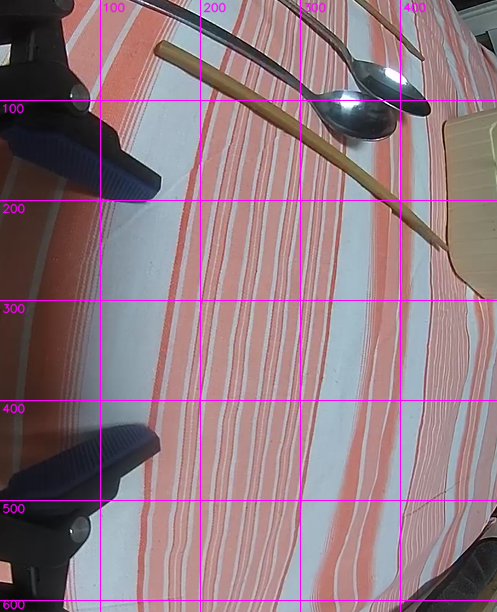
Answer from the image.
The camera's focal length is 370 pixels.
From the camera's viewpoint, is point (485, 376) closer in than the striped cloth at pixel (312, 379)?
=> No
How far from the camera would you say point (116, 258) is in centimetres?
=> 11.7 centimetres from the camera.
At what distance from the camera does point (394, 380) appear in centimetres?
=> I'd say 21.3 centimetres.
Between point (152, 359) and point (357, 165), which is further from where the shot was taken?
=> Point (357, 165) is farther.
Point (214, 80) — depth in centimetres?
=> Approximately 13.8 centimetres.
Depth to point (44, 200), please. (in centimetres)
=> I'd estimate 10.2 centimetres.
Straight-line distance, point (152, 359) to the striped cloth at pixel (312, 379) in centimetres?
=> Somewhere around 7.9 centimetres.
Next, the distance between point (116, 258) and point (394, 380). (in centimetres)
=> They're about 17.5 centimetres apart.
